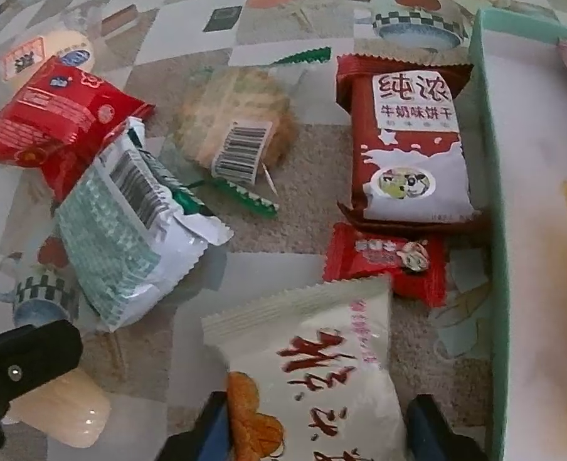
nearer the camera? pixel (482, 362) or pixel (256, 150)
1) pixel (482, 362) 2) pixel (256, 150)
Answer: 1)
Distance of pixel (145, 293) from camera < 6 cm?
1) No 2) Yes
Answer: 1)
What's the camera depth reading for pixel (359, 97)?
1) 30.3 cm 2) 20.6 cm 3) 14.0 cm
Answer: 3)
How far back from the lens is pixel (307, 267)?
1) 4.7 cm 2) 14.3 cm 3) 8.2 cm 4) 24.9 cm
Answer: 2)
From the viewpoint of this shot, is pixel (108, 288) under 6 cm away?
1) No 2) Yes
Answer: 1)
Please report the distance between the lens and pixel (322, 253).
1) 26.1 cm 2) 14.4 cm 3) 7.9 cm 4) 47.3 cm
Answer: 2)
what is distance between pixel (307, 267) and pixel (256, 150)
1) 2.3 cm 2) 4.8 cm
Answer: 2)
